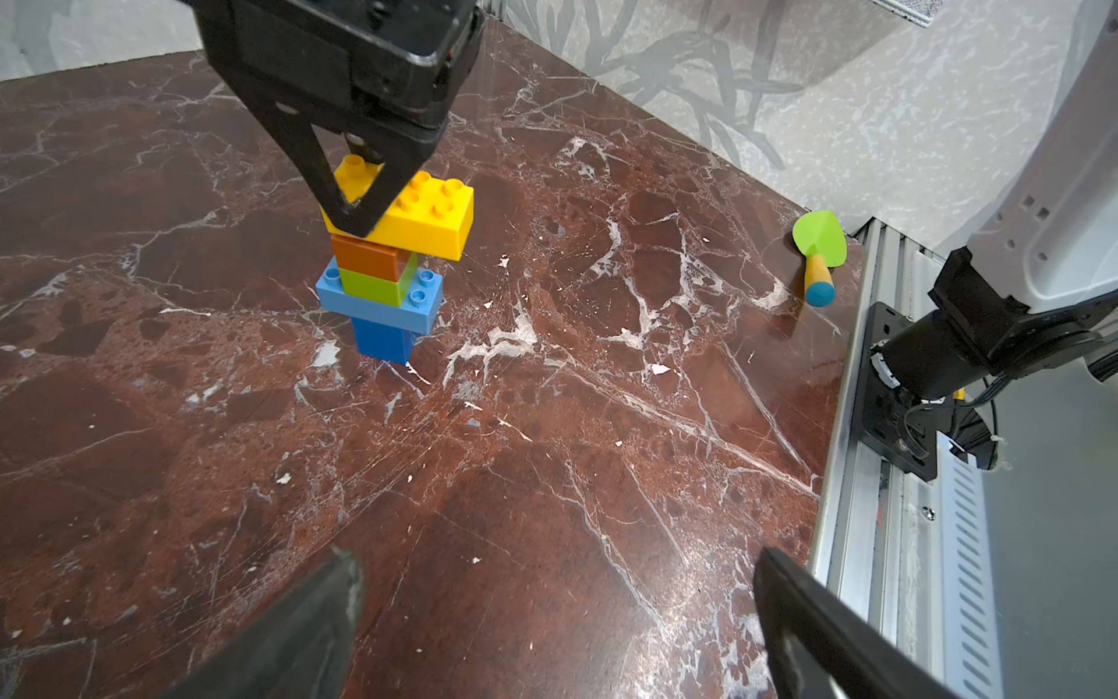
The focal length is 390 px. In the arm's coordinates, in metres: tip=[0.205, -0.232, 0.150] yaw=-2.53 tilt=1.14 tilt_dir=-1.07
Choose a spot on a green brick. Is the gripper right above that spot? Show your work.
Green brick: pixel (378, 289)
Going straight down, the gripper lands at: (493, 624)
Error right in the picture ≈ -0.085 m
Error up in the picture ≈ 0.139 m
Picture right, in the arm's axes = (cos(yaw), sin(yaw)) = (cos(-2.53), sin(-2.53)) = (-0.819, -0.574)
Picture up, in the arm's axes = (-sin(yaw), cos(yaw)) = (0.574, -0.819)
Move = error right × picture right + error up × picture up = -0.085 × (-0.819, -0.574) + 0.139 × (0.574, -0.819) = (0.149, -0.065) m
Target = tip + move = (0.205, -0.232) + (0.149, -0.065) = (0.354, -0.297) m
Distance to move = √(0.149² + (-0.065)²) = 0.163 m
Lined up (within 0.02 m)? 0.163 ≥ 0.02, so no
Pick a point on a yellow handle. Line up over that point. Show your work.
Yellow handle: pixel (817, 275)
Going straight down, the gripper lands at: (493, 624)
Error right in the picture ≈ 0.306 m
Error up in the picture ≈ 0.286 m
Picture right, in the arm's axes = (cos(yaw), sin(yaw)) = (cos(-2.53), sin(-2.53)) = (-0.819, -0.574)
Picture up, in the arm's axes = (-sin(yaw), cos(yaw)) = (0.574, -0.819)
Move = error right × picture right + error up × picture up = 0.306 × (-0.819, -0.574) + 0.286 × (0.574, -0.819) = (-0.086, -0.410) m
Target = tip + move = (0.205, -0.232) + (-0.086, -0.410) = (0.119, -0.642) m
Distance to move = √((-0.086)² + (-0.410)²) = 0.419 m
Lined up to begin with (within 0.02 m)? 0.419 ≥ 0.02, so no
